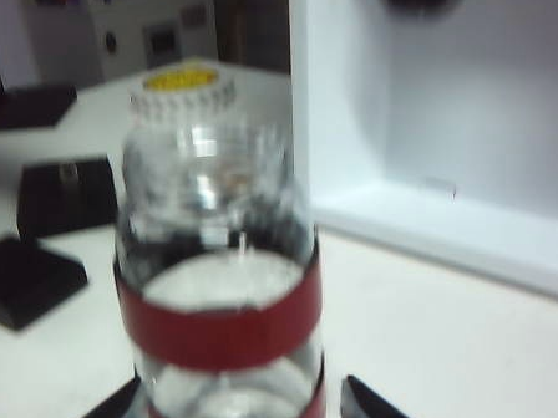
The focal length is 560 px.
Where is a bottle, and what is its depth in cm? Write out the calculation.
Location: (219, 281)
Endpoints: (120, 294), (319, 288)
Apparent size = √((319 - 120)² + (294 - 288)²) = 199 px
Real size ≈ 5.8 cm
Distance = focal length × real size / apparent size = 560 × 5.8 / 199 = 16.3 cm
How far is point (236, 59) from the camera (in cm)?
204.4
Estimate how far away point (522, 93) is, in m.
0.277
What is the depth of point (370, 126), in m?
0.340
